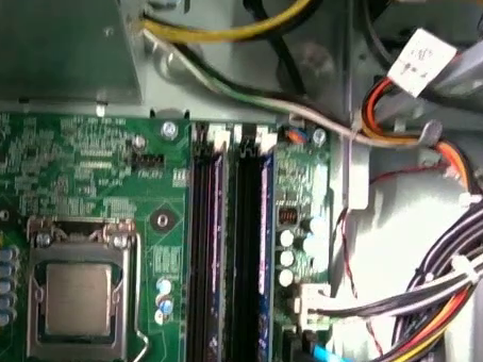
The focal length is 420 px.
Give the depth of the CPU socket at pixel (82, 261) relative to the camera. (in cm)

about 20 cm

Jaw opening for the shiny silver chip at pixel (77, 288)? (in cm)

about 3 cm

